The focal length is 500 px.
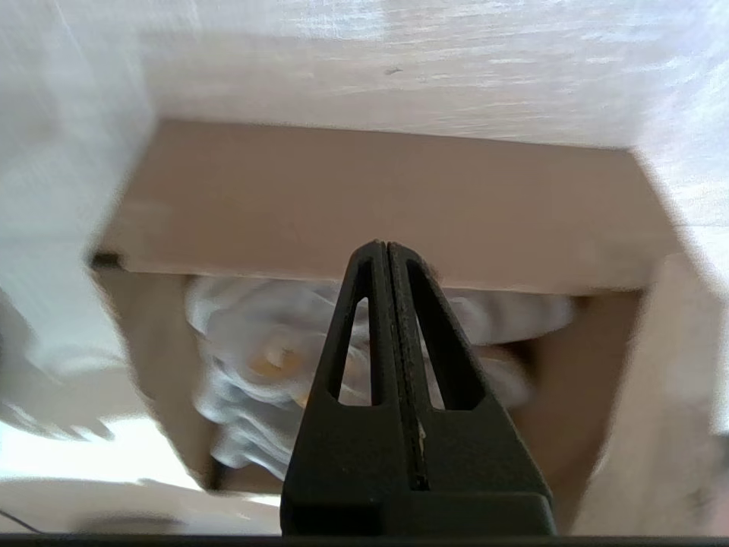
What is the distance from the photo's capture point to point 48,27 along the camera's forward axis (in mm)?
265

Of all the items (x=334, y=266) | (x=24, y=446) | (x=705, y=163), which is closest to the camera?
(x=334, y=266)

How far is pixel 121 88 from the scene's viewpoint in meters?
0.292

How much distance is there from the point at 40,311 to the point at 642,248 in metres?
0.468

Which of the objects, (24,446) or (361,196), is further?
(24,446)

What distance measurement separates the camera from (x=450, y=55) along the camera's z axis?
272 millimetres

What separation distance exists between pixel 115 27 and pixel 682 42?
1.004ft

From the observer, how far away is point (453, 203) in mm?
269

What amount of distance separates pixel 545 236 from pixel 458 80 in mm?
101

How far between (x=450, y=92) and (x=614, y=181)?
10.9 centimetres

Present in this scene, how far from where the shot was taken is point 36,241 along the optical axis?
1.224 feet

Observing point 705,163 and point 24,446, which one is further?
point 24,446

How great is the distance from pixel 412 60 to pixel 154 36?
0.144 metres

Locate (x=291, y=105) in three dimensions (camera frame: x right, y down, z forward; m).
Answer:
(-0.046, -0.103, 0.303)

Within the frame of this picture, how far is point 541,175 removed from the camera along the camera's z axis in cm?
29.3

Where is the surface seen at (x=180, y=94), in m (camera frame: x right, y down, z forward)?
(-0.112, -0.108, 0.296)

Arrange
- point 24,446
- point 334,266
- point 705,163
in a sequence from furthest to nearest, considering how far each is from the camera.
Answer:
point 24,446 > point 705,163 > point 334,266

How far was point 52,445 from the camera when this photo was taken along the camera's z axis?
63.5 centimetres

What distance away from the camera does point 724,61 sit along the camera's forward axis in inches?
10.91

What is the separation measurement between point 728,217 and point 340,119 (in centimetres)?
27.5

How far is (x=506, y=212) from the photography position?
0.880 feet

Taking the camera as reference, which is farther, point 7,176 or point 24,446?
point 24,446

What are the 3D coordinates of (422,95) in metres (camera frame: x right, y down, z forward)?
(0.033, -0.104, 0.291)
